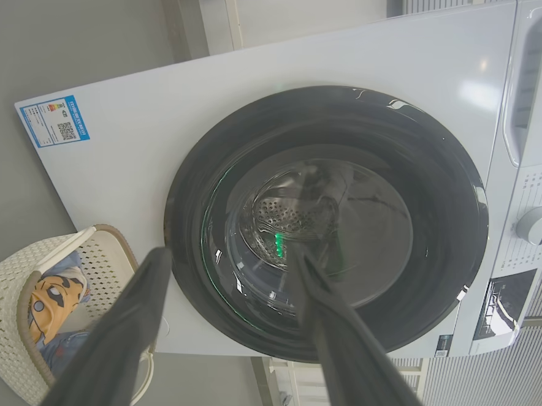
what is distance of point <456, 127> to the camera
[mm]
Close to 422 millimetres.
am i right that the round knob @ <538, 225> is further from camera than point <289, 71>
yes
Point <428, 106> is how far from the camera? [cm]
Its depth is about 41 centimetres.
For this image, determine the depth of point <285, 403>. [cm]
Maybe 215 centimetres.
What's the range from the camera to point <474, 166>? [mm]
About 408 millimetres from the camera.
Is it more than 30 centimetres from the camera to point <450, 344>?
yes
